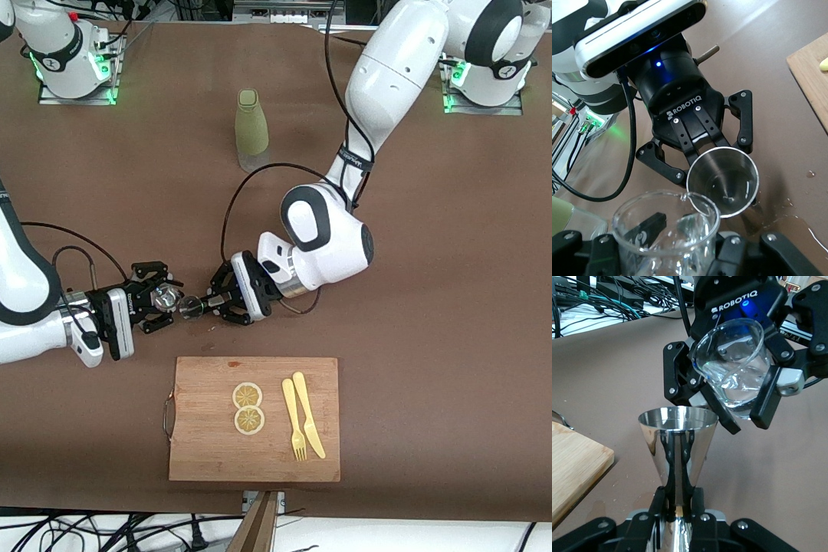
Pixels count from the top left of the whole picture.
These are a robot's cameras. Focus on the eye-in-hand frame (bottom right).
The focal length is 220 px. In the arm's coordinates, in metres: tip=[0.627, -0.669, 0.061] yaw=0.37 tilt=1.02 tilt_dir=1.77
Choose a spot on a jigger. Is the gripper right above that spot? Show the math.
Jigger: at (678, 434)
Where the gripper would land: (679, 500)
Offset right in the image: about -0.015 m
Offset up in the image: about -0.003 m
Image right, in the arm's axes = (cos(yaw), sin(yaw)) = (cos(0.37), sin(0.37)) = (0.932, 0.362)
Image up, in the arm's axes = (-sin(yaw), cos(yaw)) = (-0.362, 0.932)
Move = offset right * image right + offset up * image up = -0.015 * (0.932, 0.362) + (-0.003) * (-0.362, 0.932) = (-0.013, -0.008) m
Goal = tip + move = (0.627, -0.669) + (-0.013, -0.008) = (0.614, -0.677) m
Length of the move = sqrt((-0.013)^2 + (-0.008)^2) = 0.015 m
Lined up (within 0.02 m)? 0.015 < 0.02, so yes
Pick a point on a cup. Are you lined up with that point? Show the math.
Cup: at (733, 368)
Where the gripper would land: (679, 500)
Offset right in the image: about 0.024 m
Offset up in the image: about 0.069 m
Image right, in the arm's axes = (cos(yaw), sin(yaw)) = (cos(0.37), sin(0.37)) = (0.932, 0.362)
Image up, in the arm's axes = (-sin(yaw), cos(yaw)) = (-0.362, 0.932)
Move = offset right * image right + offset up * image up = 0.024 * (0.932, 0.362) + 0.069 * (-0.362, 0.932) = (-0.003, 0.073) m
Goal = tip + move = (0.627, -0.669) + (-0.003, 0.073) = (0.624, -0.596) m
Length of the move = sqrt((-0.003)^2 + 0.073^2) = 0.073 m
Lined up (within 0.02 m)? 0.073 >= 0.02, so no
